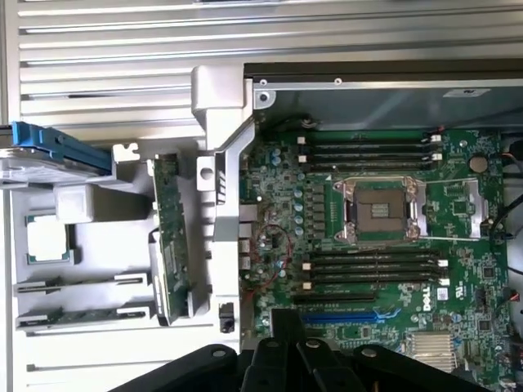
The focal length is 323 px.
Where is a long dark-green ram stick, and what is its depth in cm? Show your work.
Position in the image: (172, 245)
Endpoints: (164, 156), (180, 315)
Size in pixels = √((180 − 164)² + (315 − 156)²) = 160 px
Real size ≈ 15.9 cm
Distance = focal length × real size ÷ size in pixels = 323 × 15.9 ÷ 160 = 32.1 cm
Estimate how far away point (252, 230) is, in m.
0.341
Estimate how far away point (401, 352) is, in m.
0.355
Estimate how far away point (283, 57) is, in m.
0.386
